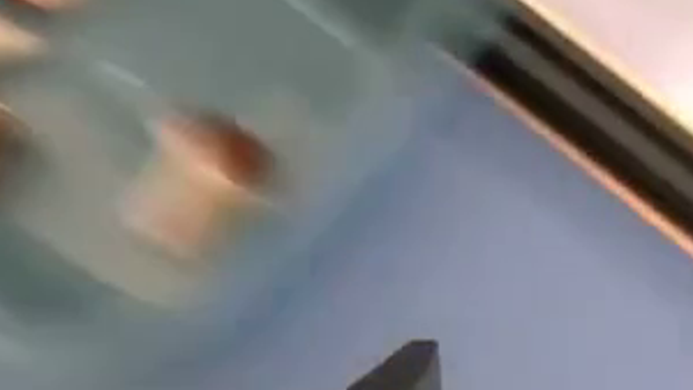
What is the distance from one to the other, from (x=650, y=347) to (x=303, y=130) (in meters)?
0.128

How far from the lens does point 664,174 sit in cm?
22.5

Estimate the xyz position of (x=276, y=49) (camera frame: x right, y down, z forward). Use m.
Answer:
(-0.021, -0.046, 0.251)

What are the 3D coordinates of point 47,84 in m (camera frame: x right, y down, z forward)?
(-0.088, -0.032, 0.249)

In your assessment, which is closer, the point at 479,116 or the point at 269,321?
the point at 269,321

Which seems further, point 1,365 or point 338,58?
point 338,58

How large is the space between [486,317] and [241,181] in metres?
0.085

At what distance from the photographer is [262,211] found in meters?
0.234

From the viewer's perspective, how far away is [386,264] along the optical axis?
0.229m

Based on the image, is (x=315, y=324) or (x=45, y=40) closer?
(x=315, y=324)

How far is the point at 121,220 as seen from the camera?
0.233m

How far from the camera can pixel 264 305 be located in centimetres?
22.4

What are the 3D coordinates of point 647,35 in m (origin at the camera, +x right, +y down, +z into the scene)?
(0.107, -0.057, 0.256)

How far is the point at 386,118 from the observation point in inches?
9.58

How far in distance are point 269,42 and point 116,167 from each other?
6.1 cm

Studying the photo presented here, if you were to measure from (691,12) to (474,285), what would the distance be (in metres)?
0.134

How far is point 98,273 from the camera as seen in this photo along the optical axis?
8.97 inches

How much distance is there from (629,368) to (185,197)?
0.143 m

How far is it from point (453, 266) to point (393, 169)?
0.119ft

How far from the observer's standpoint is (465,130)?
24.4cm

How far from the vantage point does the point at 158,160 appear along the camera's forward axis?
0.240 metres
